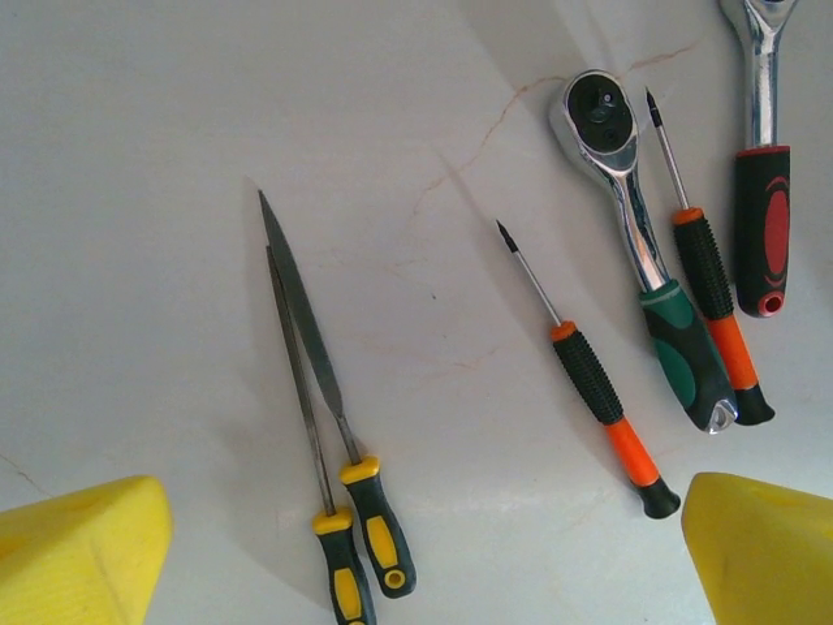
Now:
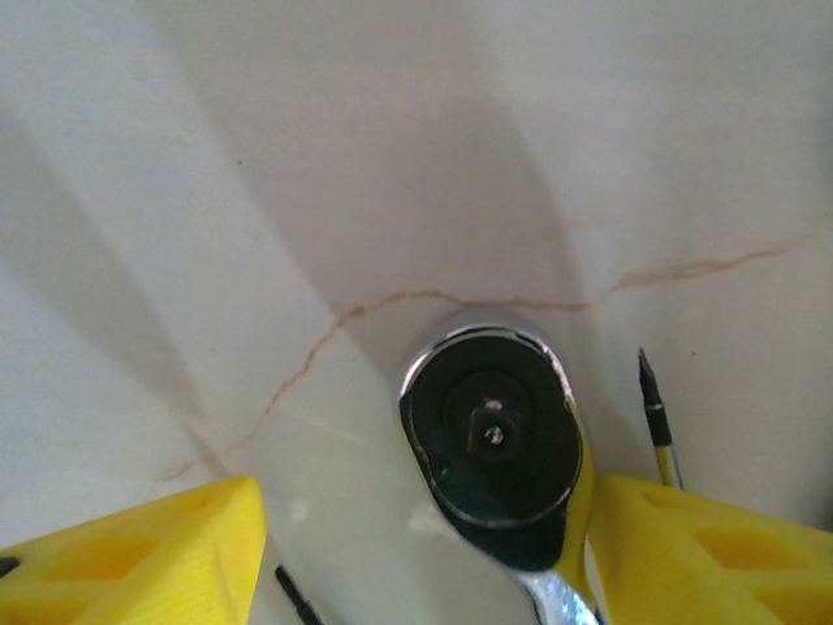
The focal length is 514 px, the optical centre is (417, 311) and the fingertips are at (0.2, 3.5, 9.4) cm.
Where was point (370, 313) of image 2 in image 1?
[530, 88]
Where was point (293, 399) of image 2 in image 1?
[496, 136]
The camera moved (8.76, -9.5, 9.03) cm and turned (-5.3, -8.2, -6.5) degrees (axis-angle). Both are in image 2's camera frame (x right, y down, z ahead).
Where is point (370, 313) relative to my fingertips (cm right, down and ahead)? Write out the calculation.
Same point in image 1: (530, 88)
Lens distortion: small
Without the rotation = (530, 88) rotated by (5.3, 8.2, 6.5) degrees = (648, 37)
Parallax in x = 648 - 370 = 278 px
Pixels from centre = 648 - 417 = 231 px
Depth = (focal length * move right - pixels from centre * move ahead) / parallax = (514 * 8.76 - 231 * 9.03) / 278 = (4502.64 - 2085.93) / 278 = 2416.71 / 278 = 8.7 cm
Right of the camera = (x - centre x) * depth / focal length = (370 - 417) * 8.7 / 514 = -0.8 cm
Down from the camera = (y - centre y) * depth / focal length = (313 - 311) * 8.7 / 514 = 0.0 cm
Offset = (right, down, depth) - fingertips = (-0.8, 0.0, 8.7) - (0.2, 3.5, 9.4) = (-1.0, -3.5, -0.7) cm
Is that point where the fingertips would close? no
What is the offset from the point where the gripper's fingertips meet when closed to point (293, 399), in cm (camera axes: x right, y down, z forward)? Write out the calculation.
Same point in image 1: (496, 136)
Lens distortion: small
Without the rotation = (496, 136) rotated by (5.3, 8.2, 6.5) degrees = (602, 89)
Parallax in y = 89 - 399 = -310 px
Pixels from centre = 89 - 311 = -222 px
Depth = (focal length * move down - pixels from centre * move ahead) / parallax = (514 * (-9.5) - (-222) * 9.03) / (-310) = (-4883 - (-2004.66)) / (-310) = -2878.34 / (-310) = 9.3 cm
Right of the camera = (x - centre x) * depth / focal length = (293 - 417) * 9.3 / 514 = -2.2 cm
Down from the camera = (y - centre y) * depth / focal length = (399 - 311) * 9.3 / 514 = 1.6 cm
Offset = (right, down, depth) - fingertips = (-2.2, 1.6, 9.3) - (0.2, 3.5, 9.4) = (-2.4, -1.9, -0.1) cm
Is that point where the fingertips would close? maybe
